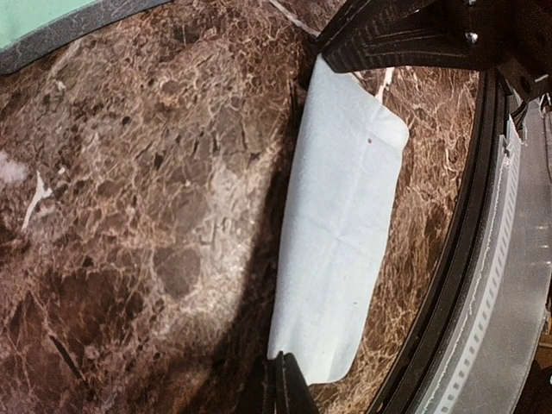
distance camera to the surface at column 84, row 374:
7.3 centimetres
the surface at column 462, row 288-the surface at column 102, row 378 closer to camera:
the surface at column 102, row 378
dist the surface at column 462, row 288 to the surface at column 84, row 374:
22.6 centimetres
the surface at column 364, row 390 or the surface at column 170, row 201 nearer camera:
the surface at column 170, row 201
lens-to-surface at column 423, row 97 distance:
16.4 centimetres
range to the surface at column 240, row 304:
10.0 centimetres
